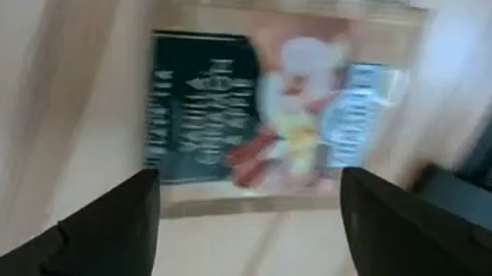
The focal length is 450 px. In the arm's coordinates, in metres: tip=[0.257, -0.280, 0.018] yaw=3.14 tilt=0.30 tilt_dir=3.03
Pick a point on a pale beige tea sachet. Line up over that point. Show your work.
Pale beige tea sachet: at (273, 104)
Going straight down, the gripper lands at: (224, 150)
Error right in the image ≈ 0.015 m
Error up in the image ≈ 0.013 m
Image right, in the arm's axes = (cos(yaw), sin(yaw)) = (cos(3.14), sin(3.14)) = (-1.000, 0.002)
Image up, in the arm's axes = (-sin(yaw), cos(yaw)) = (-0.002, -1.000)
Move = error right · image right + error up · image up = 0.015 · (-1.000, 0.002) + 0.013 · (-0.002, -1.000) = (-0.015, -0.013) m
Target = tip + move = (0.257, -0.280) + (-0.015, -0.013) = (0.242, -0.293) m
Length of the move = √((-0.015)² + (-0.013)²) = 0.01985 m
Lined up before moving (within 0.02 m)? 0.01985 < 0.02, so yes
